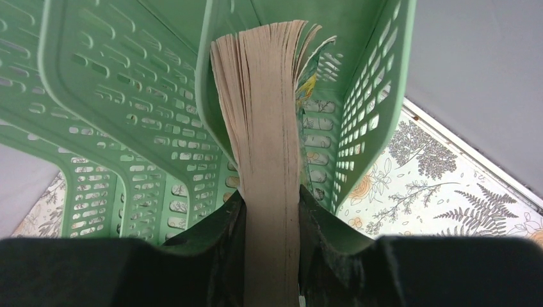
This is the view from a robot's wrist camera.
Out of point 520,194 and point 243,277, the one further from the camera is point 520,194.
Out of point 286,237 and point 358,222, the one further from the camera is point 358,222.
Out of point 29,144 and point 235,87, the one further from the camera is point 29,144.
The distance of point 286,237 from point 358,222 is about 283 millimetres.
Point 435,223 and point 520,194 sit about 108 millimetres from each other.
The depth of point 435,223 is 355 millimetres.
